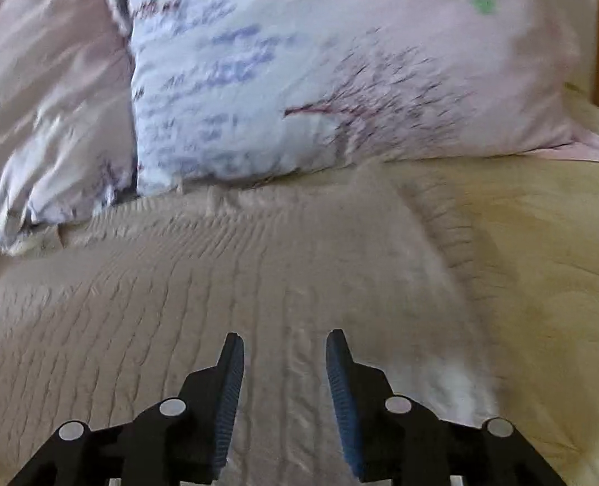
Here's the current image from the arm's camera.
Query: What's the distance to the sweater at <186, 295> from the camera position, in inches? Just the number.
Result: 7.4
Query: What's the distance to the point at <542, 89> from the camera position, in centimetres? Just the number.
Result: 21.3
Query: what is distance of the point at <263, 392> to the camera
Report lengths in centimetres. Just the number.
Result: 13.8
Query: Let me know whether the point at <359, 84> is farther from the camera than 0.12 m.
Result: yes
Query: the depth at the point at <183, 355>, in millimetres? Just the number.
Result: 154
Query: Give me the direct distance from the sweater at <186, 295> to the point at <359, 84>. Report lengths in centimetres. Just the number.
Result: 17.9
